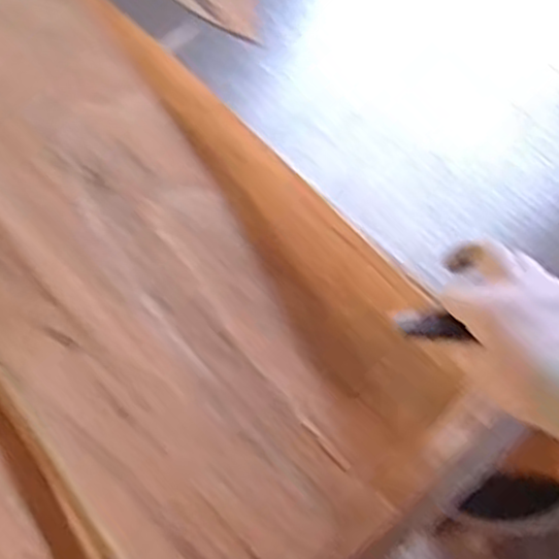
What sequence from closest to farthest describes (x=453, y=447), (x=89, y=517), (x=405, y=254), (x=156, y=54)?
(x=89, y=517) < (x=453, y=447) < (x=405, y=254) < (x=156, y=54)

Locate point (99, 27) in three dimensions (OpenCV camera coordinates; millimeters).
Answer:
(-185, -259, 800)

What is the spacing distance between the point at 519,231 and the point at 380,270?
151 mm

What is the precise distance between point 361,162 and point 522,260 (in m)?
0.23

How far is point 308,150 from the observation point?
73.9 centimetres

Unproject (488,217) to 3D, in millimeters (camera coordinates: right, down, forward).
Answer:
(179, -55, 720)

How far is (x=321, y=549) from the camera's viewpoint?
23.10 inches

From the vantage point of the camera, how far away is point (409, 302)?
0.64 metres

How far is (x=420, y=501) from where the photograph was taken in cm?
61.1

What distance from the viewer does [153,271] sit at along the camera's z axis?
671mm

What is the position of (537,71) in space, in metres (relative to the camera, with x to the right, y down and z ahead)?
(0.248, -0.202, 0.796)

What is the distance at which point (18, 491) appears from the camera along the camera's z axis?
0.58 m

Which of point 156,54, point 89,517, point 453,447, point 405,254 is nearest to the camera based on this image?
point 89,517

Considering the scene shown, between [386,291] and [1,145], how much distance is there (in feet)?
1.24

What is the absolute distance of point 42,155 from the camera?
2.385ft

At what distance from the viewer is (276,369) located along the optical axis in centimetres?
63.8

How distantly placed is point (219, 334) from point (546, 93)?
1.296ft

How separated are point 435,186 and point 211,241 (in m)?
0.21

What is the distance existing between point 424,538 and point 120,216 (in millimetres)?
391

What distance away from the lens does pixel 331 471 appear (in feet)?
2.00

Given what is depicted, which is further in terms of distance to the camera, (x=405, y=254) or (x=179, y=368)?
(x=405, y=254)

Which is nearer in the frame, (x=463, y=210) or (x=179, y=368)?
(x=179, y=368)
